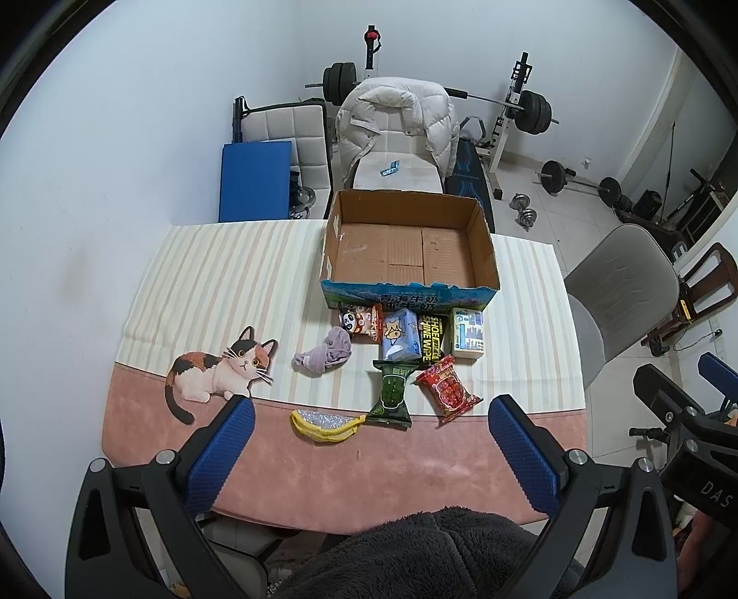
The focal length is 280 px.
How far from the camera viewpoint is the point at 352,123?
1.15m

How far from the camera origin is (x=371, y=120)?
1.14m

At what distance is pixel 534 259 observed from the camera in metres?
0.65

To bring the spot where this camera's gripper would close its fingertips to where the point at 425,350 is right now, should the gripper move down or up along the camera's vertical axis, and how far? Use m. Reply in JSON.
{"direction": "down", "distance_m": 0.036}

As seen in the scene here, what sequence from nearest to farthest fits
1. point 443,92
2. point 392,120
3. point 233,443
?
point 233,443, point 443,92, point 392,120

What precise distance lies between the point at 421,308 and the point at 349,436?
276 mm

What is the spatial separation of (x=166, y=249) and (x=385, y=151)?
1.12 meters

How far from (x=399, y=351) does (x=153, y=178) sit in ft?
2.65

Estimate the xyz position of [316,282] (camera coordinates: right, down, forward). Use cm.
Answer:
(-11.7, -6.4, 60.8)

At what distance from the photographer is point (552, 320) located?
0.57 m

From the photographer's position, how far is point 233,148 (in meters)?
0.88

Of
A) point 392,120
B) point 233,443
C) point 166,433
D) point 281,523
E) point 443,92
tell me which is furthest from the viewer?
point 392,120

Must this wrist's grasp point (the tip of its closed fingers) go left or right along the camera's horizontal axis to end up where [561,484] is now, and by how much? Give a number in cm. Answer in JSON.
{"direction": "right", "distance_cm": 5.6}

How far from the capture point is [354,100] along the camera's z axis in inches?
41.24

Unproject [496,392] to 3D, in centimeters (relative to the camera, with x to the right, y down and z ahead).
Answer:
(24.6, 15.7, 50.4)

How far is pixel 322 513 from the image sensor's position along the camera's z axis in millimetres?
402

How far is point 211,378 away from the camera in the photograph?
0.51 meters

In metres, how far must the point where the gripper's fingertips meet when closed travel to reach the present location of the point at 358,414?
0.39

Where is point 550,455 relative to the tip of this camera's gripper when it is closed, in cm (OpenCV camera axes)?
(5.7, 1.0, -6.2)

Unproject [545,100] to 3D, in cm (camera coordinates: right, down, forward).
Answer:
(109.9, -133.6, 115.1)

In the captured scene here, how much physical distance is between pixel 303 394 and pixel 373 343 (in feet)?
0.55

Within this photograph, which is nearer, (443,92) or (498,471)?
(498,471)

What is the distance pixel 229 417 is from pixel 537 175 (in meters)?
2.66

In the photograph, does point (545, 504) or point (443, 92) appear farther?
point (443, 92)

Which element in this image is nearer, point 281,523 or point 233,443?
point 233,443

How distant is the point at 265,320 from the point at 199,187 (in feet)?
2.10

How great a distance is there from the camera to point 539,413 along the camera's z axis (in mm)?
481
